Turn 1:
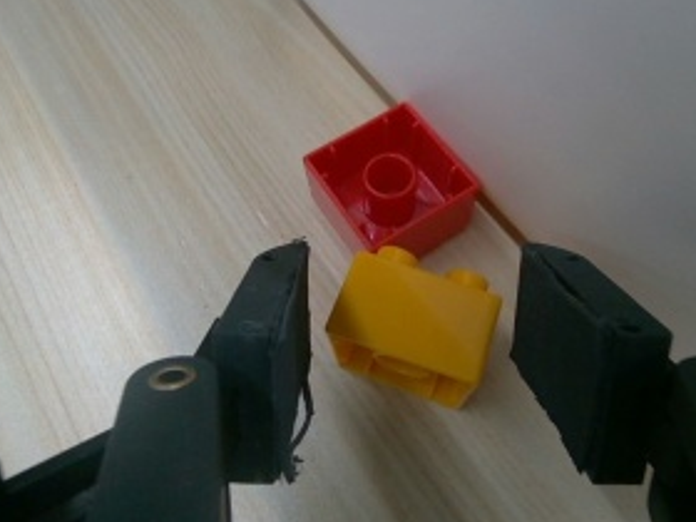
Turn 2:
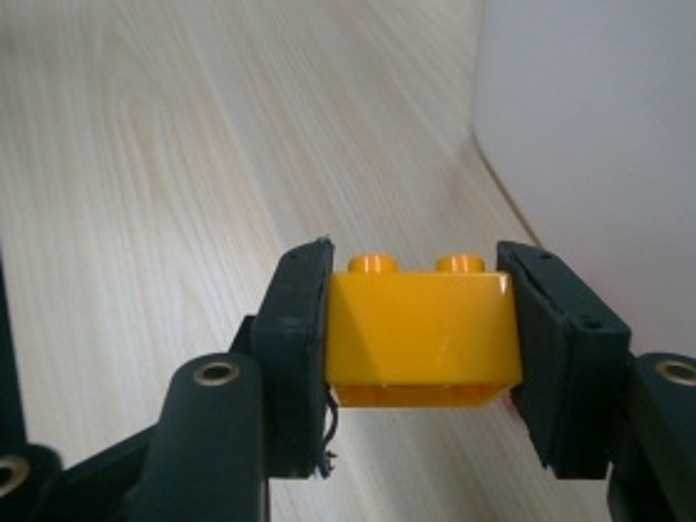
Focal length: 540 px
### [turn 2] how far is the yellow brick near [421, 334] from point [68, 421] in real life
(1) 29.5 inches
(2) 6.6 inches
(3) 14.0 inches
2

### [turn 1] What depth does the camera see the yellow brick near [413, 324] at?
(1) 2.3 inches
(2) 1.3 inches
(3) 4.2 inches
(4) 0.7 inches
3

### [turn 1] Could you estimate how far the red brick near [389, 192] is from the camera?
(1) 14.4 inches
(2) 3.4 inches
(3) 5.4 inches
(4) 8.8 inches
3

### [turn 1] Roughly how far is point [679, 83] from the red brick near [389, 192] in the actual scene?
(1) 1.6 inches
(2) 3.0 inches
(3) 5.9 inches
2

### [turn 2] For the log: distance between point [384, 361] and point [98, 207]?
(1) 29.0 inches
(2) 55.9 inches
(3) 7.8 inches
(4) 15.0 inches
3

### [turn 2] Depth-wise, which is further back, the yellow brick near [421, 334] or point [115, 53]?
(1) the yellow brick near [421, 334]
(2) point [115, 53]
2

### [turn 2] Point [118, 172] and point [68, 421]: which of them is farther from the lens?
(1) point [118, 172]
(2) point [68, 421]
1

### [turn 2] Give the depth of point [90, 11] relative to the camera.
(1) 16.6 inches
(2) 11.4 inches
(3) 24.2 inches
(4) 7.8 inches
2

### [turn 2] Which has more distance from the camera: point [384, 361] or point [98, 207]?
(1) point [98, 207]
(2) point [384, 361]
1

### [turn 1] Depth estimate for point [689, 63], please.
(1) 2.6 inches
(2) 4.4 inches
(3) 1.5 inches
1

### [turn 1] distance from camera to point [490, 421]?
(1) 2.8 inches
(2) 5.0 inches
2

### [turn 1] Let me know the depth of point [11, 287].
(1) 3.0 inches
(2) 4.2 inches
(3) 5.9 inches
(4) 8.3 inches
3

